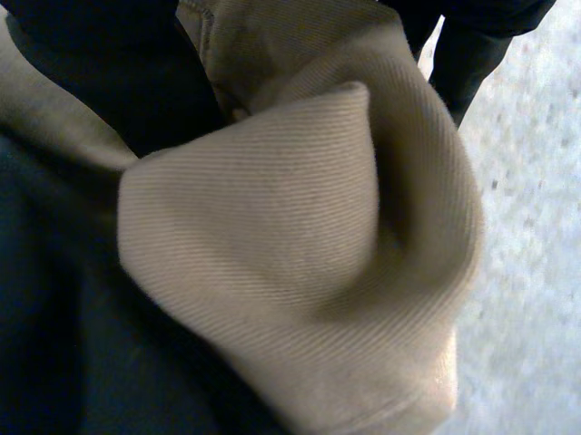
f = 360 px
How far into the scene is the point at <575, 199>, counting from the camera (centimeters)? 44.7 centimeters, roughly.
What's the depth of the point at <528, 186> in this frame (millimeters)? It's about 453 millimeters away.
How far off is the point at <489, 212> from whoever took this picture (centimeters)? Around 45.0 centimeters.
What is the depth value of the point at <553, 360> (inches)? Roughly 16.4 inches from the viewpoint.
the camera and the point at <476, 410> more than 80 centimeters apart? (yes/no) no
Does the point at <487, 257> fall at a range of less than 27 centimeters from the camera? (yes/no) no
